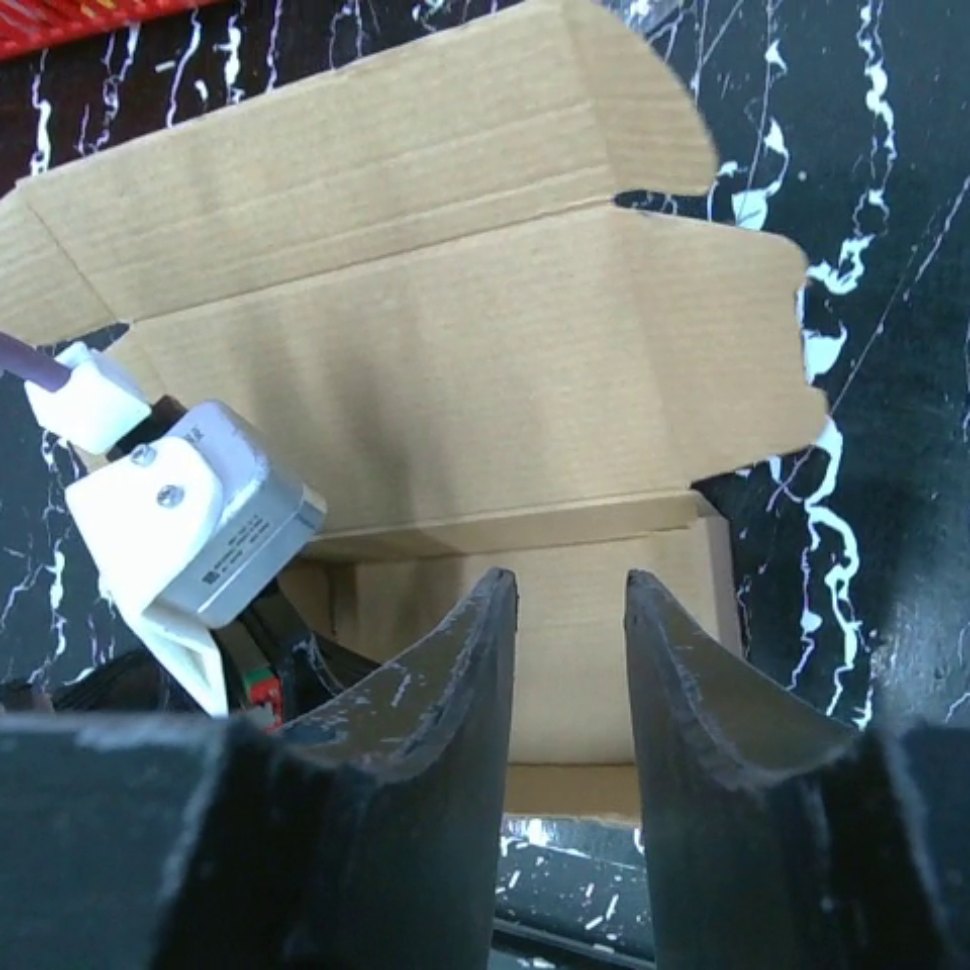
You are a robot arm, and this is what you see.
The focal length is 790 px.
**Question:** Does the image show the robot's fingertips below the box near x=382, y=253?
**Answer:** Yes.

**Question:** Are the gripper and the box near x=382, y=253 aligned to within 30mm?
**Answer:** No.

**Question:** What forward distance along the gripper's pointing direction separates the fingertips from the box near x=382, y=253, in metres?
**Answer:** 0.111m.

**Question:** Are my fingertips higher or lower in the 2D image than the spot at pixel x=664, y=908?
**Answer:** Higher.

